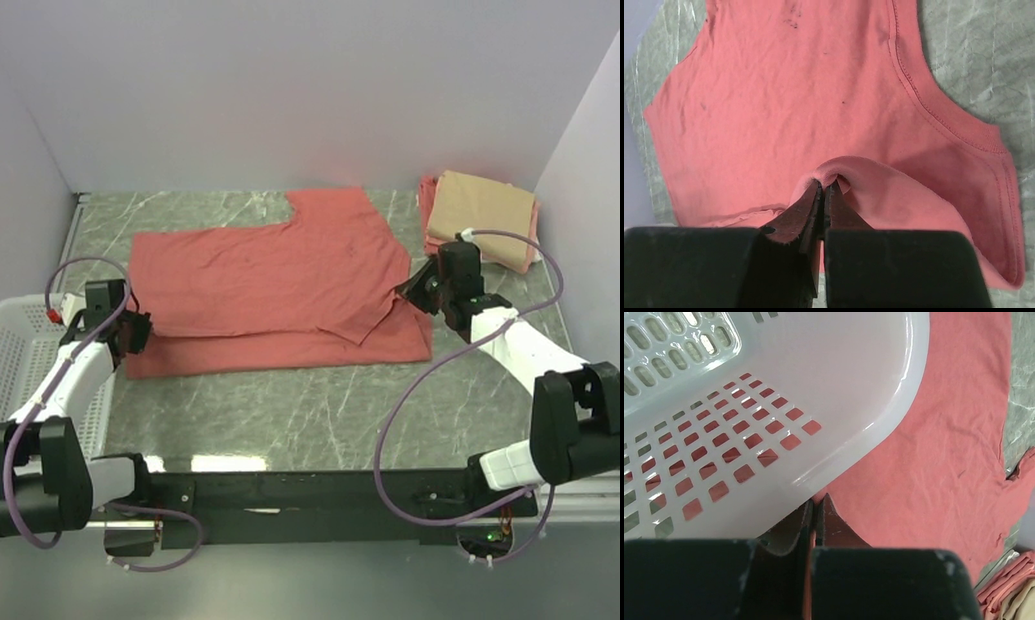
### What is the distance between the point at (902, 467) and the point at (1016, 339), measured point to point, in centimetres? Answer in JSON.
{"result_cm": 22.3}

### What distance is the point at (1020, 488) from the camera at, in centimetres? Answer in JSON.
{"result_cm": 49.6}

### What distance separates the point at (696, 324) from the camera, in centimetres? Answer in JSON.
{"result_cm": 14.7}

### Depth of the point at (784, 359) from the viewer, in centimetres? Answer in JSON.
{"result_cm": 15.3}

